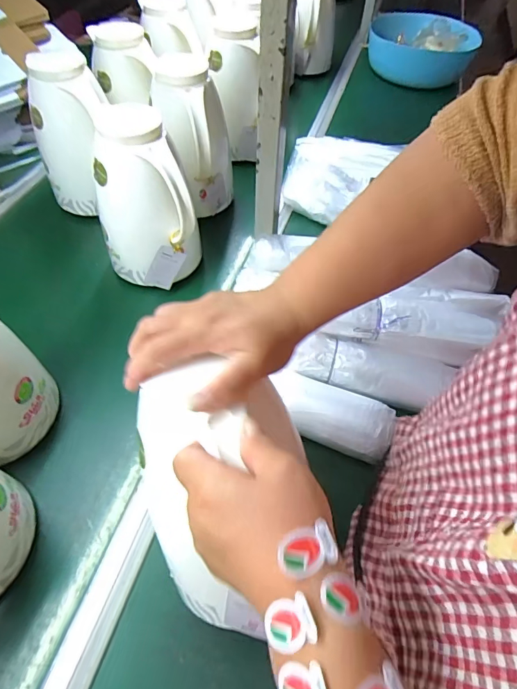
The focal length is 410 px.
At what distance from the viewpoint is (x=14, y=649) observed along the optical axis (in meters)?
0.422

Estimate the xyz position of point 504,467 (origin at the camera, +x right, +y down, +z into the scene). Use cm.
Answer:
(13.0, 6.5, 21.6)

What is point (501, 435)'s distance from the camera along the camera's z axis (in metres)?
0.220

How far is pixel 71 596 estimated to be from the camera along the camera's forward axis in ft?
1.473

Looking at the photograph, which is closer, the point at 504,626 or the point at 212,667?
the point at 504,626

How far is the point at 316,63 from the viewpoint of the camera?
1285 millimetres

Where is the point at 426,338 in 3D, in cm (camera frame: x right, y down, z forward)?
(23.4, -0.8, 56.8)

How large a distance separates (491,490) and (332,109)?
4.305 feet

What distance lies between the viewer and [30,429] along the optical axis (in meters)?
0.510

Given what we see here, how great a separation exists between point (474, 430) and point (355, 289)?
0.420 feet

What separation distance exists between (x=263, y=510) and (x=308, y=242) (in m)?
0.496

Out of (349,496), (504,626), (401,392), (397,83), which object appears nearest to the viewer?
(504,626)

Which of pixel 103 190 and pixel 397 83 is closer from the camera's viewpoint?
pixel 103 190

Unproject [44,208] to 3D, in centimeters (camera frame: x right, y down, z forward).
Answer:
(-43.6, -27.8, 82.7)

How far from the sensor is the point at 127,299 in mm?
731

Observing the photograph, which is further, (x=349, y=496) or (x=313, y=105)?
(x=313, y=105)

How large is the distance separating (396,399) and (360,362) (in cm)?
7.4

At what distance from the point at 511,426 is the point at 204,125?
67.4 centimetres

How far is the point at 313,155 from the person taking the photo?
920 millimetres

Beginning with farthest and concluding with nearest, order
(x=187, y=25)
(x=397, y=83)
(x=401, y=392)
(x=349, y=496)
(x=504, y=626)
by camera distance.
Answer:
(x=397, y=83) > (x=187, y=25) > (x=401, y=392) > (x=349, y=496) > (x=504, y=626)

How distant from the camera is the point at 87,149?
2.298ft

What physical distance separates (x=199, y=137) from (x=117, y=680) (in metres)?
0.743

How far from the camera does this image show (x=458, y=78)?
4.170 feet
